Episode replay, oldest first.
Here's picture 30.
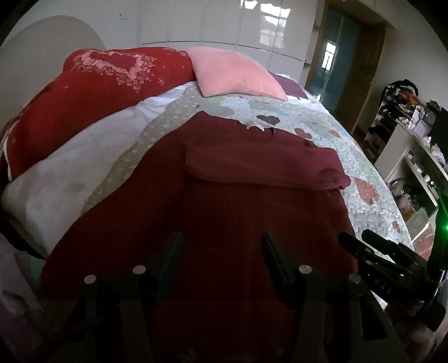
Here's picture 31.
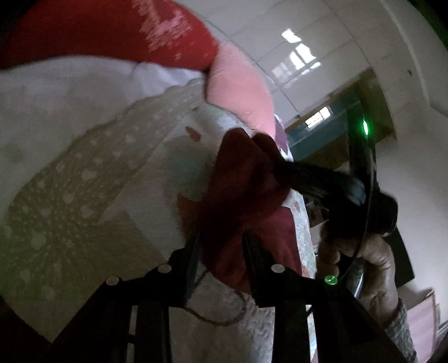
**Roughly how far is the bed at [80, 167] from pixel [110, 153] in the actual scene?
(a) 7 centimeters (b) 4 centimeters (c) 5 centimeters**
c

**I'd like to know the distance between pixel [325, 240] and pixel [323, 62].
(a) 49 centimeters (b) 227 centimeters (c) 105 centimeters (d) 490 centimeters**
b

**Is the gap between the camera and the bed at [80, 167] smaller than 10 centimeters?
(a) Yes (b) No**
b

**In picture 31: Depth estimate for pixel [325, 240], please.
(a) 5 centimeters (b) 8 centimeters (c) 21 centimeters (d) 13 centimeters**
d

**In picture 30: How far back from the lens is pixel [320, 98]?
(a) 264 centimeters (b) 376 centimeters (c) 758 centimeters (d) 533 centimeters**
a

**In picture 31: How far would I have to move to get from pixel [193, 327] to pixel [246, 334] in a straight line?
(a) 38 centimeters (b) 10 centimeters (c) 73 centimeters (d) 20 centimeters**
b

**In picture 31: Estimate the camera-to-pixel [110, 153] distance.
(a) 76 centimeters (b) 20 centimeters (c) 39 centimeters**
b

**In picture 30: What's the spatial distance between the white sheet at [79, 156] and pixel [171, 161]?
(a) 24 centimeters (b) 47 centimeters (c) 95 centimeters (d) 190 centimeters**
a

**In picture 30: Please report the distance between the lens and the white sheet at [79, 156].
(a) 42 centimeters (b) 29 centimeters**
b

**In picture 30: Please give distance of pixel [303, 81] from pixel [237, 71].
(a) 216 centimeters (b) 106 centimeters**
a

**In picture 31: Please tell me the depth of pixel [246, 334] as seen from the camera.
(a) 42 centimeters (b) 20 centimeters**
b

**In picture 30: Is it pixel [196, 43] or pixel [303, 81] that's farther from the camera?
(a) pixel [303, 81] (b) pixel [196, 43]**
a

